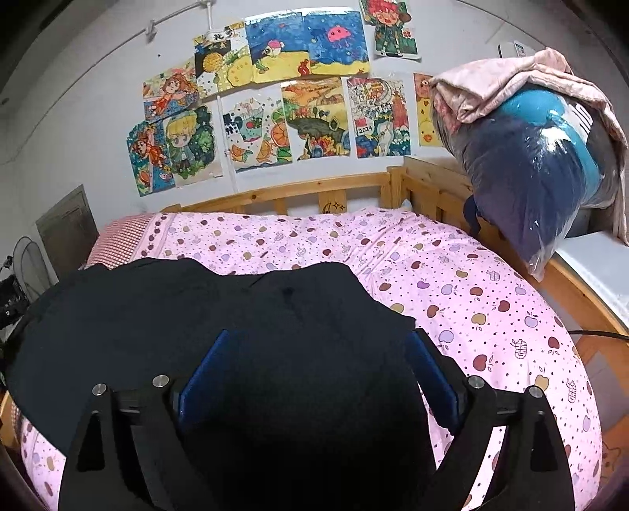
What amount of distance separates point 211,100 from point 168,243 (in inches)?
27.78

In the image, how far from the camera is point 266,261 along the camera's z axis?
1.508 ft

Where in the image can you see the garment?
[220, 315]

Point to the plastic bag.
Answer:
[550,165]

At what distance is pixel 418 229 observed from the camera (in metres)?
0.445

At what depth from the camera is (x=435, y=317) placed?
0.835 feet

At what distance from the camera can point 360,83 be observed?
0.774m

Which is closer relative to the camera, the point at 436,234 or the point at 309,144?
the point at 436,234

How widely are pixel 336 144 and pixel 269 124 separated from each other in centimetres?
29.3

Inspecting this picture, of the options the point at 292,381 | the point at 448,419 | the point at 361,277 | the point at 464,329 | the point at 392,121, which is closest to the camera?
the point at 448,419

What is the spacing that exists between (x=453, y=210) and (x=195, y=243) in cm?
66.2

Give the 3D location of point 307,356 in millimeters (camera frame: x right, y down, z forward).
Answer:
(-7, 64, 160)

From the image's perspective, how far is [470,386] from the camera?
0.065 metres

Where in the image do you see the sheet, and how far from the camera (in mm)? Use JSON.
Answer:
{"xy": [472, 299], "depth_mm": 254}

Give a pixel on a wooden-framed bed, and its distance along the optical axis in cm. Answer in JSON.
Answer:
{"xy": [299, 193], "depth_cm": 95.6}

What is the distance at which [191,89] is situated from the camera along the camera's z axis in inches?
28.80

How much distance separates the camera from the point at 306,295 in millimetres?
231

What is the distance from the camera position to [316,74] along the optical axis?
75.1cm

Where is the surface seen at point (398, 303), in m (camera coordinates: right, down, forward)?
(0.104, 0.049, 0.298)

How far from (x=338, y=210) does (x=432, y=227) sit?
0.588 meters

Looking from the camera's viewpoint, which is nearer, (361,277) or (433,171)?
(361,277)
